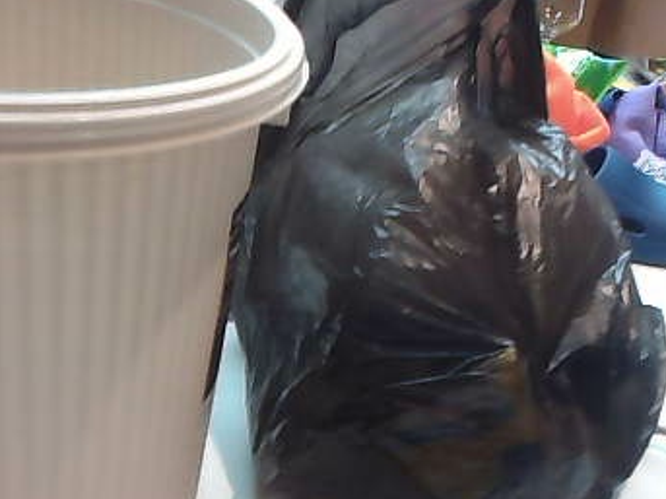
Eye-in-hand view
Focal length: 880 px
Which one is more in the foreground, the point at (x=4, y=288) or the point at (x=529, y=247)? Answer: The point at (x=4, y=288).
Judge whether the point at (x=47, y=369) lies more than 80 centimeters away from the camera. (yes/no) Answer: No.
Need depth of the point at (x=604, y=16) from the camera. Give it in cm. A rough figure will do. Answer: About 136 centimeters.
Estimate how far from the lens the point at (x=233, y=154) is. Give it in cm. A rough figure will do. Answer: About 32 centimeters.
What is the depth value of the point at (x=408, y=263) in cm? A rough figure will do. Answer: About 42 centimeters.
Under 90 centimeters from the camera, the point at (x=214, y=305)? (yes/no) Answer: Yes.
